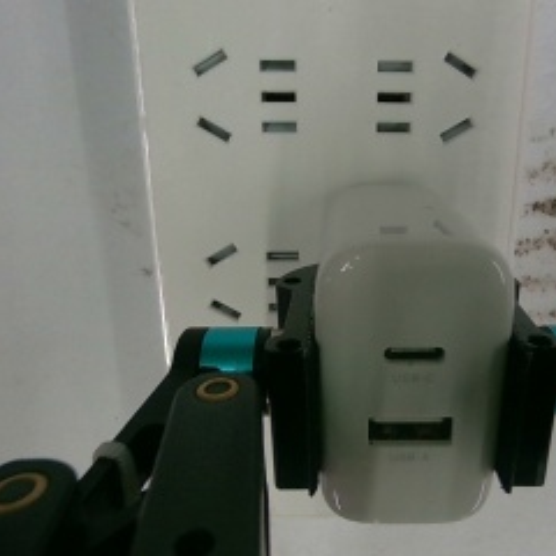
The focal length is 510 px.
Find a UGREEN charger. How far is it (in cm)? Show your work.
Location: (413, 297)
Edge pixels: (320, 353), (503, 353)
Size in the image = 503 - 320 = 183 px
Physical size ~ 2.9 cm
Distance = focal length * physical size / size in the image = 510 * 2.9 / 183 = 8.1 cm
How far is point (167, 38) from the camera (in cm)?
10.4
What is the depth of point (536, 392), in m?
0.08
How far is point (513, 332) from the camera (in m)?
0.08
